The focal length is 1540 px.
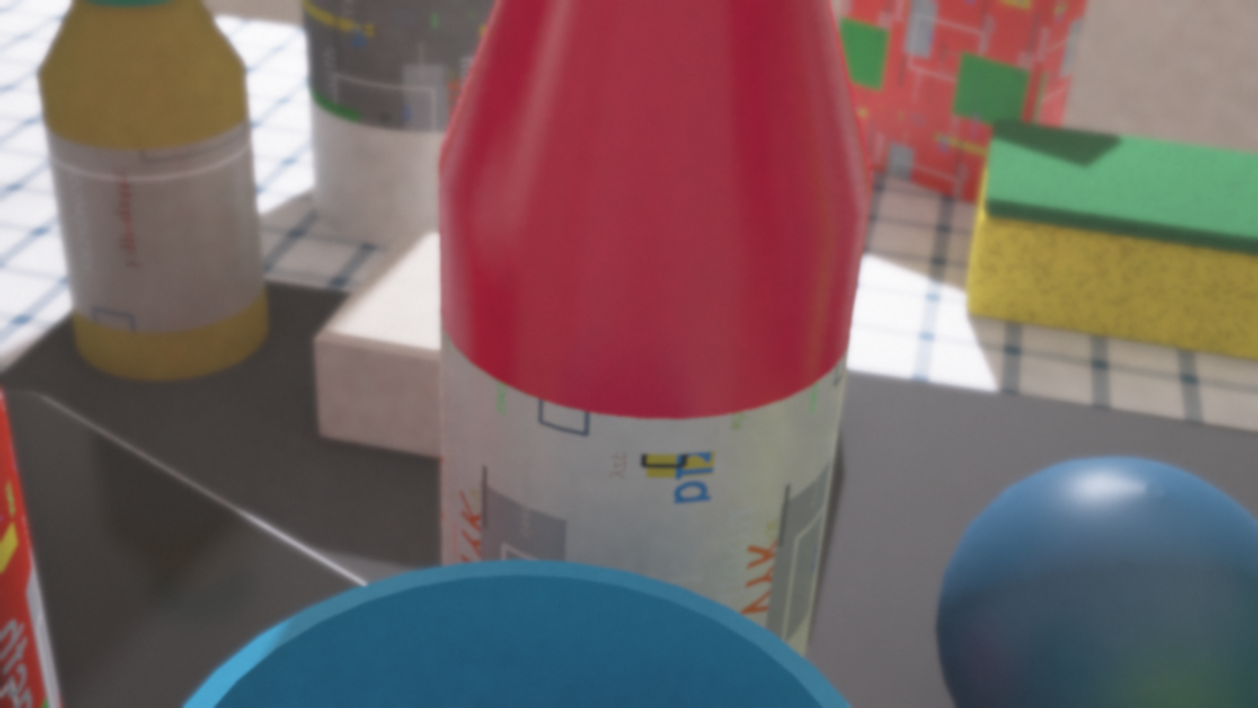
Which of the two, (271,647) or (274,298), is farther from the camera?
(274,298)

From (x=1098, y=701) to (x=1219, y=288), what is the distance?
214 mm

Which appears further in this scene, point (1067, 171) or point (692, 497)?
point (1067, 171)

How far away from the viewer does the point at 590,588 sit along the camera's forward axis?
19.0cm

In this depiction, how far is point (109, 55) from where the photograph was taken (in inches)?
14.62

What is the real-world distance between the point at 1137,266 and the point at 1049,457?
76 mm

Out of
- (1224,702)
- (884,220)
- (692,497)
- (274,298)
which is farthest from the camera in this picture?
(884,220)

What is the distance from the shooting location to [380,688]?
0.192m

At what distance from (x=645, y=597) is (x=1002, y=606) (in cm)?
10.8

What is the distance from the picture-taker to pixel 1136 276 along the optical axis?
445 millimetres

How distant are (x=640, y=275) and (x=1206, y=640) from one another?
0.133m

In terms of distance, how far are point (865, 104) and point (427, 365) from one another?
0.236 metres

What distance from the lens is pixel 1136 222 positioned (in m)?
0.438

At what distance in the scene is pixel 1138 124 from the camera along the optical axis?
0.806 metres

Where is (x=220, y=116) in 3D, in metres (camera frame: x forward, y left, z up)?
(0.386, 0.102, 0.059)

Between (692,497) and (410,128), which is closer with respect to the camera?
(692,497)

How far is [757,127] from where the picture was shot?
187 millimetres

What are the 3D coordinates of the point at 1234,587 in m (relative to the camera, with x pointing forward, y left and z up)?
(0.265, -0.104, -0.040)

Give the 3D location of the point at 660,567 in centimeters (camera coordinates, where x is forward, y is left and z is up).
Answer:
(21.3, -0.4, -2.9)

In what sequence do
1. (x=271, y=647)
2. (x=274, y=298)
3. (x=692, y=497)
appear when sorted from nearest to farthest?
(x=271, y=647) < (x=692, y=497) < (x=274, y=298)

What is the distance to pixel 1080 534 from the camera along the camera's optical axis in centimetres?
27.1

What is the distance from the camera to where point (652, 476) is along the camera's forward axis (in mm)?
205
